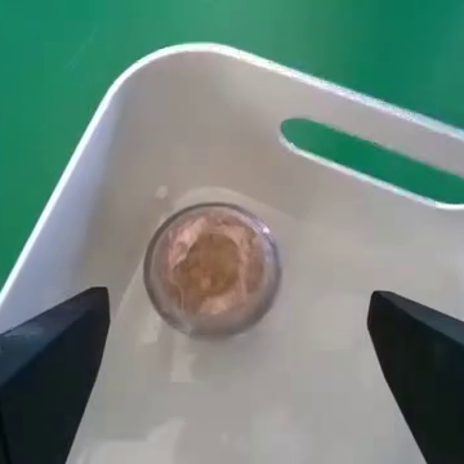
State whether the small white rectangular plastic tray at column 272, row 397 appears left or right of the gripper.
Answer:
right
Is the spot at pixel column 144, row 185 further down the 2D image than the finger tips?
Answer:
no
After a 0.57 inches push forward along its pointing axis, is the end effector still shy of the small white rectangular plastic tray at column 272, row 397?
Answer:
yes
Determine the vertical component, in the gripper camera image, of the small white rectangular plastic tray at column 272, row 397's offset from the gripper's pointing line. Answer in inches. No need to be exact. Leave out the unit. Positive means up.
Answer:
-2
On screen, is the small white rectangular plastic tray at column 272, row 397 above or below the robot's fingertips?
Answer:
below
